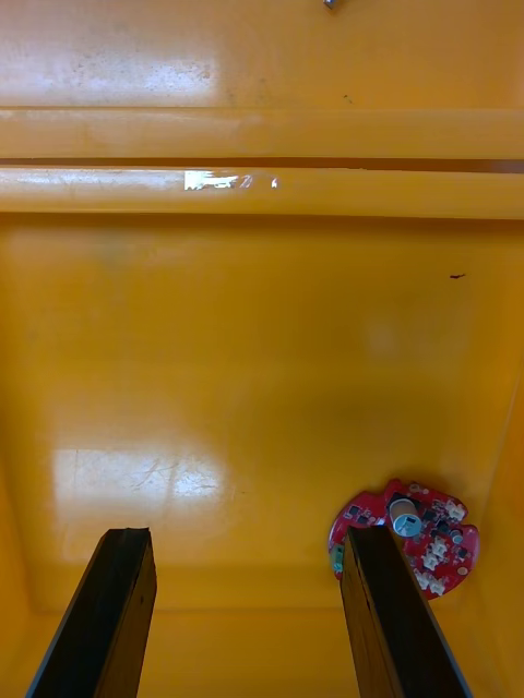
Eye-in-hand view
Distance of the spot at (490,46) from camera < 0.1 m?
no
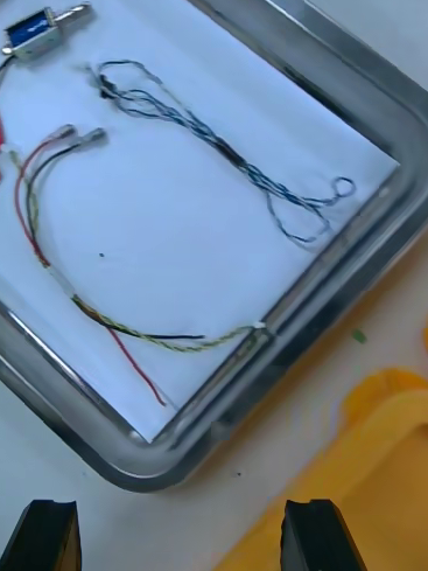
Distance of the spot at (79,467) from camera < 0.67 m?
yes
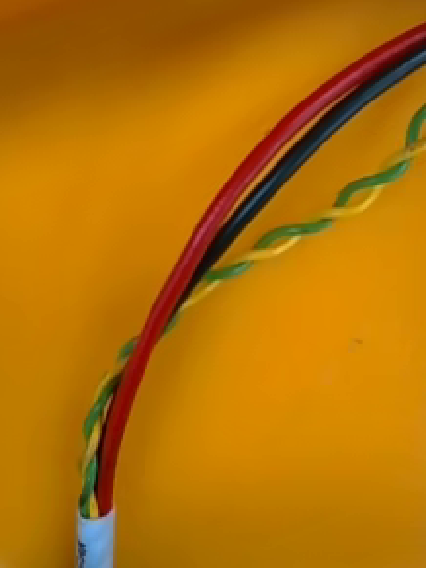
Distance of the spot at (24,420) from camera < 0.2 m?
yes
